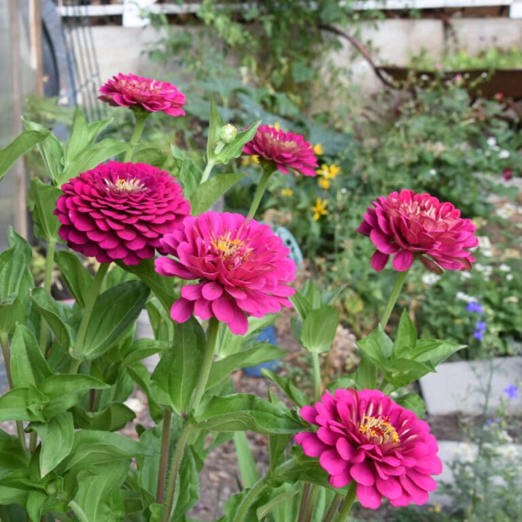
> how long the pink zinnia bloom at 372,446 in real life
Roughly is fine. Tell me briefly.
The real-world length of the pink zinnia bloom at 372,446 comes to approximately 91 mm.
> Range to the pink zinnia bloom at 372,446? Roughly is fine. Tell me briefly.
From the lens, the pink zinnia bloom at 372,446 is about 577 mm away.
> From this photo, how wide is the green stem at 47,288? Roughly is fine. Tell me briefly.
The width across the green stem at 47,288 works out to 5 mm.
> Whats the length of the yellow flower center at 379,430
Roughly is fine. Tell me briefly.
Measured along its longest side, the yellow flower center at 379,430 is about 26 mm.
